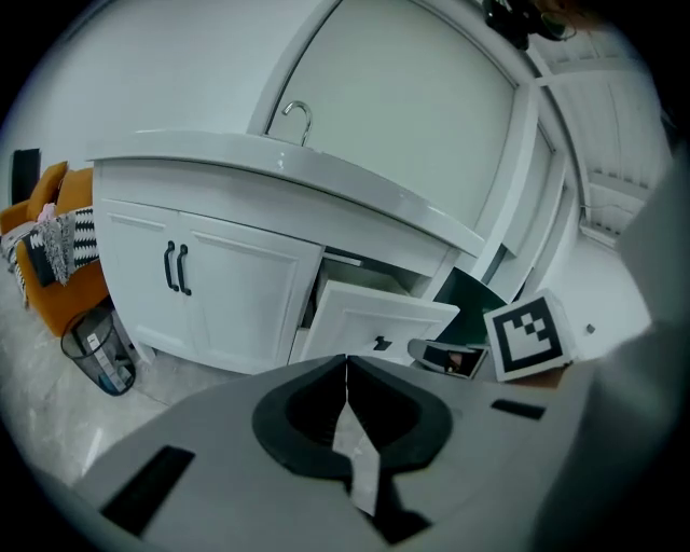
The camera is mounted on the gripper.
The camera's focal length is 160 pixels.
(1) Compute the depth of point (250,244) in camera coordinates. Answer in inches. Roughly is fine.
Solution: Roughly 11 inches.
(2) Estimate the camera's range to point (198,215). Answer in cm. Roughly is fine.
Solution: Looks like 23 centimeters.
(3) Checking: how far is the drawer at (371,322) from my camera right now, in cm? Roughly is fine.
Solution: Looks like 26 centimeters.
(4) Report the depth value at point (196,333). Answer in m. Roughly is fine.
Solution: It's 0.36 meters away.
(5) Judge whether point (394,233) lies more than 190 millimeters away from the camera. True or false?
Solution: True
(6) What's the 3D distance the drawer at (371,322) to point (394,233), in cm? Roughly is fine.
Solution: About 18 centimeters apart.
